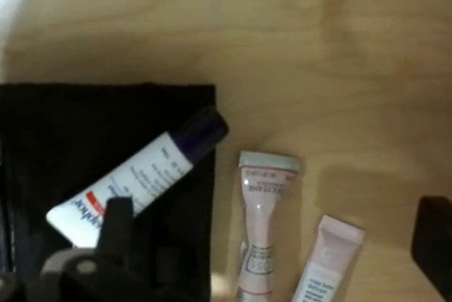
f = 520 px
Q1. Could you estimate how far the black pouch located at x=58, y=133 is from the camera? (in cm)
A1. 21.4

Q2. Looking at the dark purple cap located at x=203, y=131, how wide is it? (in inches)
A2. 0.9

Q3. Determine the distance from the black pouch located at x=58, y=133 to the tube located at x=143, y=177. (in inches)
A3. 1.6

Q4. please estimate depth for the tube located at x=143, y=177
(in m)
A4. 0.214

